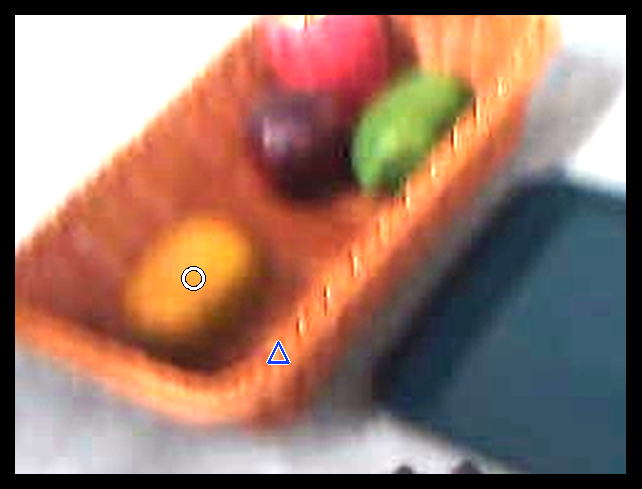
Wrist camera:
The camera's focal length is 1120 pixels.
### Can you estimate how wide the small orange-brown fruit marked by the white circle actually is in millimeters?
70 mm.

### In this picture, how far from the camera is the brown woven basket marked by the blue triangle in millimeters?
471 mm.

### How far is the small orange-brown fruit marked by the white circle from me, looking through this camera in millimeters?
521 mm.

